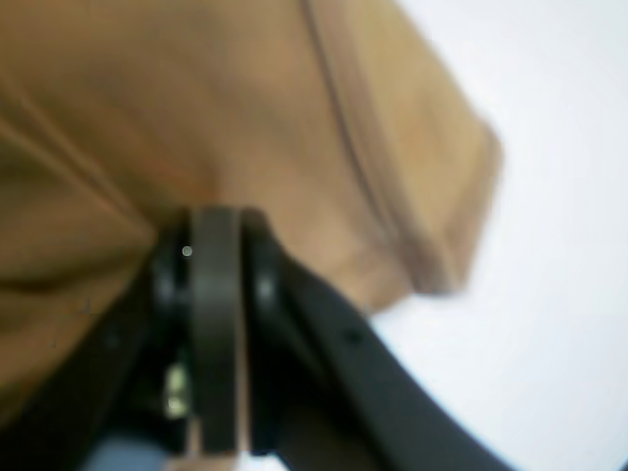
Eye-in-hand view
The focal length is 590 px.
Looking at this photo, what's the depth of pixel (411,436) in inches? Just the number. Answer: 2.6
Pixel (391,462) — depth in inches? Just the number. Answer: 2.4
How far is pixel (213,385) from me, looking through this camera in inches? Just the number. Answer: 3.7
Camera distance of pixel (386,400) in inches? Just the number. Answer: 2.8
